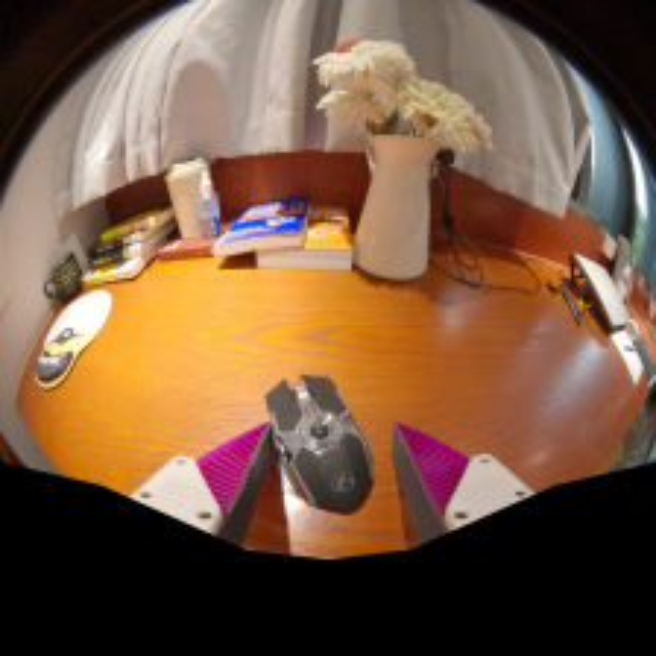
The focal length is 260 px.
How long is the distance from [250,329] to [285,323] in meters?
0.043

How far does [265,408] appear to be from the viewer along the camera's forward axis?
220mm

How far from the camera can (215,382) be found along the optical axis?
0.238m

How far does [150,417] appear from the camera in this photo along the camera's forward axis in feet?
0.646

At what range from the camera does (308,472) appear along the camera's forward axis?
153 mm

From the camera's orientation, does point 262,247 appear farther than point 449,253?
No

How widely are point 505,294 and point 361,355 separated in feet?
1.043

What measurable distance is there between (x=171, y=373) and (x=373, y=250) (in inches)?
12.48

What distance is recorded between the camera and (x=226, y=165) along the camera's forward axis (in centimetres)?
44.7

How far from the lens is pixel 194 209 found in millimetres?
406

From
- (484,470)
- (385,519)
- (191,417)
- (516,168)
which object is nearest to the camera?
(484,470)

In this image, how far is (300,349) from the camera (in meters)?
0.275

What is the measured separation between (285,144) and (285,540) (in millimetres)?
457

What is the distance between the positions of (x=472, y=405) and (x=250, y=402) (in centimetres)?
22.0

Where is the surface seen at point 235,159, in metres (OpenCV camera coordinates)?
(-0.202, -0.364, 0.440)

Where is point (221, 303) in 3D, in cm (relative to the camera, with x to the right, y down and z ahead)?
(-14.8, -3.3, 33.2)

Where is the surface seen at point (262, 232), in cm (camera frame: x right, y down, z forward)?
(-10.4, -14.7, 37.2)

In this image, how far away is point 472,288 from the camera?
15.18 inches

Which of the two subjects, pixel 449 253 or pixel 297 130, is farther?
pixel 449 253

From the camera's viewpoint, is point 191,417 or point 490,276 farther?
point 490,276

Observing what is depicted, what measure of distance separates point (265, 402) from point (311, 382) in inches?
1.95

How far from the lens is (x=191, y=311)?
31.7 centimetres

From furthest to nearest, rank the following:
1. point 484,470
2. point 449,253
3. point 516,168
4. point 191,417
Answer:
1. point 449,253
2. point 516,168
3. point 191,417
4. point 484,470
